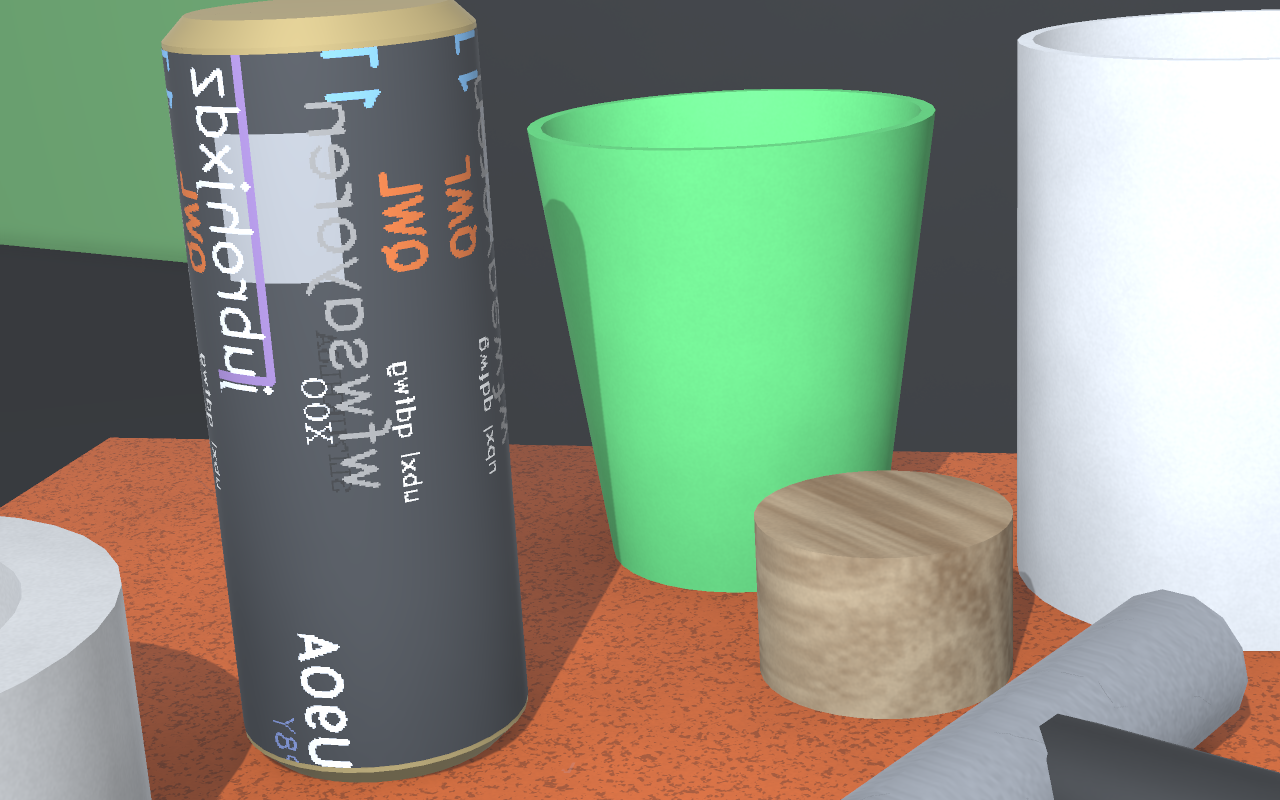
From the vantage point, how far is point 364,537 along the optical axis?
1.072ft

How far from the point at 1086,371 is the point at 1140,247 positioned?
2.9 cm

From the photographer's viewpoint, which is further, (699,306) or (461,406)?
(699,306)

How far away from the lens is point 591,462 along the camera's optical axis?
51.3cm

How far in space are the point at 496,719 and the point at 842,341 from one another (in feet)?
0.364

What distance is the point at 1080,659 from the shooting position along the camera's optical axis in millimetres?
315

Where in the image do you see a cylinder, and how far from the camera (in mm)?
(885, 593), 350 mm

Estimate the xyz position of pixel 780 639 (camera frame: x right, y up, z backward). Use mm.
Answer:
(27, -45, -365)

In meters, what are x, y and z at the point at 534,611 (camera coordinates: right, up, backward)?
(-0.023, -0.045, -0.416)

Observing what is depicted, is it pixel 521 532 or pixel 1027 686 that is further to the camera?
pixel 521 532

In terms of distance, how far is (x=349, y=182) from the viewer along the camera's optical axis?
0.310m

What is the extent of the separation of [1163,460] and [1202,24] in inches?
4.41

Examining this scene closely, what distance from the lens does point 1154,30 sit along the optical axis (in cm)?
42.7

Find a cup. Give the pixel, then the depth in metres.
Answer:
(732, 302), 0.392 metres

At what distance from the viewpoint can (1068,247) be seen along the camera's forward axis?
0.378m

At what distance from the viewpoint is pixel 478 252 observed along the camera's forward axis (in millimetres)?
330

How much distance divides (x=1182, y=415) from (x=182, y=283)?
3562mm

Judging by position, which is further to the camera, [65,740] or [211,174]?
[211,174]

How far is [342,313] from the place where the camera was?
31.6 cm
